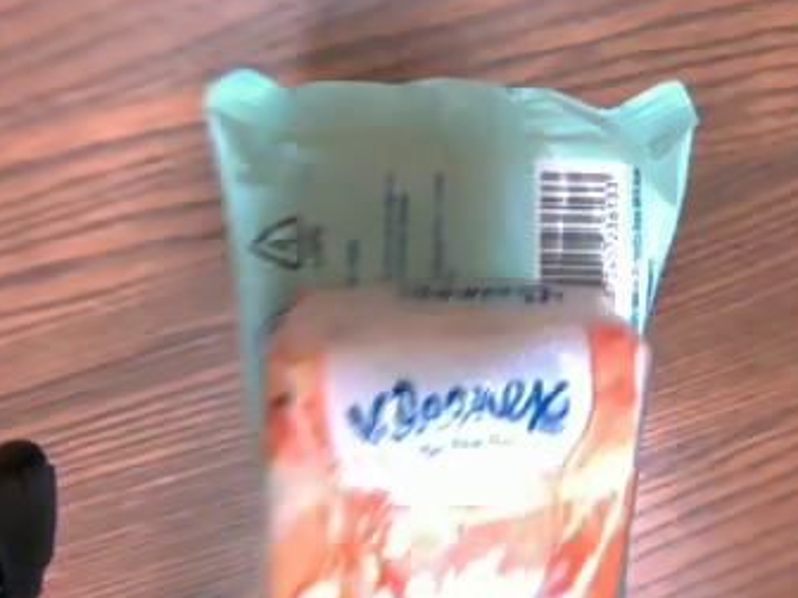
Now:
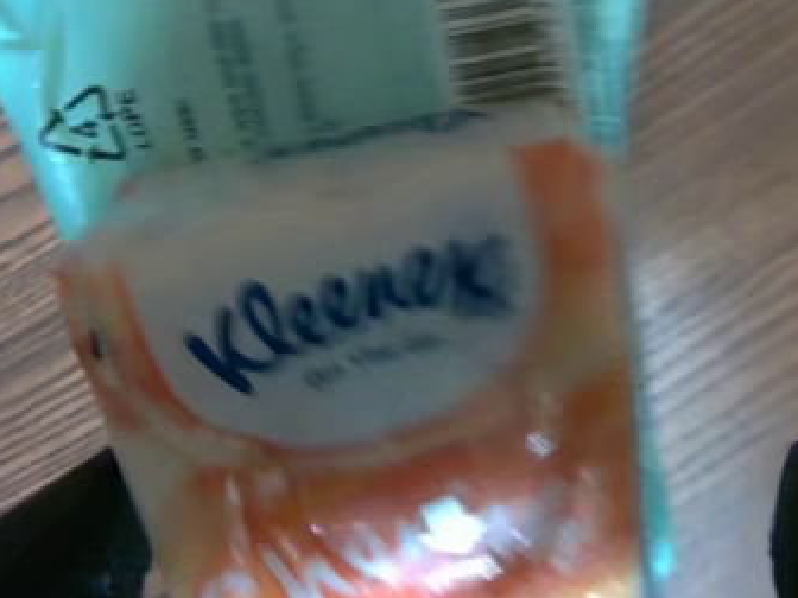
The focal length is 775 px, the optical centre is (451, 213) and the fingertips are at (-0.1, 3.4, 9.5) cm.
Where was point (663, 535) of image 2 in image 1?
out of view
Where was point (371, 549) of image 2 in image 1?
[425, 587]
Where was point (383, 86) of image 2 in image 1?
[490, 256]
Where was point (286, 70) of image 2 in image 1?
[430, 234]
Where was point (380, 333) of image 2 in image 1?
[478, 432]
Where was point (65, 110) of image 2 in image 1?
[270, 230]
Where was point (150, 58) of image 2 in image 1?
[338, 206]
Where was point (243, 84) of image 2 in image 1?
[397, 237]
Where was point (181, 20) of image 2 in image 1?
[366, 185]
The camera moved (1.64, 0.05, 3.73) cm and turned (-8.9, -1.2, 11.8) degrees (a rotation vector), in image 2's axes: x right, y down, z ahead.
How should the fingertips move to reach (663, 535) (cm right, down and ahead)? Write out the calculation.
In image 1: out of view, so can't triangulate
Depth by eye ~ 26.9 cm
Right of the camera = (x - centre x) * depth / focal length = (663 - 451) * 26.9 / 775 = 7.4 cm
Down from the camera = (y - centre y) * depth / focal length = (535 - 213) * 26.9 / 775 = 11.2 cm
From the fingertips = (right, down, depth) - fingertips = (7.4, 11.2, 26.9) - (-0.1, 3.4, 9.5) = (7.5, 7.8, 17.4) cm
Between the fingers? no
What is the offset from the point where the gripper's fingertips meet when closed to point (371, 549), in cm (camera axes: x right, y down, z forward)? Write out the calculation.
In image 1: (425, 587)
Lens distortion: small
Without the rotation = (425, 587) rotated by (8.9, 1.2, -11.8) degrees = (503, 445)
Shift in x = 503 - 371 = 132 px
Pixels from centre = 503 - 451 = 52 px
Depth = (focal length * move right - pixels from centre * move ahead) / shift = (775 * 1.64 - 52 * 3.73) / 132 = (1271 - 193.96) / 132 = 1077.04 / 132 = 8.2 cm
Right of the camera = (x - centre x) * depth / focal length = (371 - 451) * 8.2 / 775 = -0.8 cm
Down from the camera = (y - centre y) * depth / focal length = (549 - 213) * 8.2 / 775 = 3.6 cm
From the fingertips = (right, down, depth) - fingertips = (-0.8, 3.6, 8.2) - (-0.1, 3.4, 9.5) = (-0.7, 0.2, -1.3) cm
Between the fingers? yes
